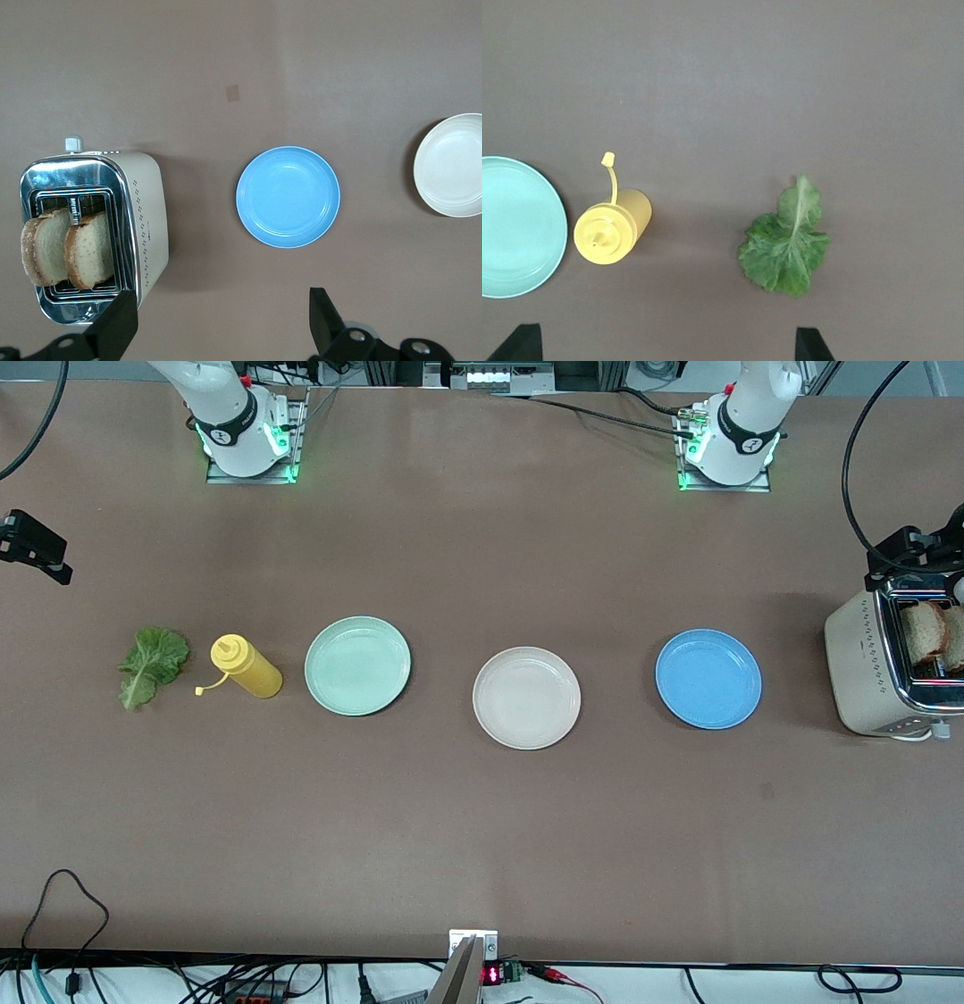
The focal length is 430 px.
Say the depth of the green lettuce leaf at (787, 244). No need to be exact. 60 centimeters.
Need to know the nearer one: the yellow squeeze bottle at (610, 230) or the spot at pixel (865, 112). The yellow squeeze bottle at (610, 230).
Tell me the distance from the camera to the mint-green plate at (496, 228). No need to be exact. 59 centimeters.
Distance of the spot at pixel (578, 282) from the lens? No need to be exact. 61 centimeters.
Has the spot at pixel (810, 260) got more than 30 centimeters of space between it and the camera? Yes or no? Yes.
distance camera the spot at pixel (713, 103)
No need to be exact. 60 centimeters.
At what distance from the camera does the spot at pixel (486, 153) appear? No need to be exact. 59 centimeters.
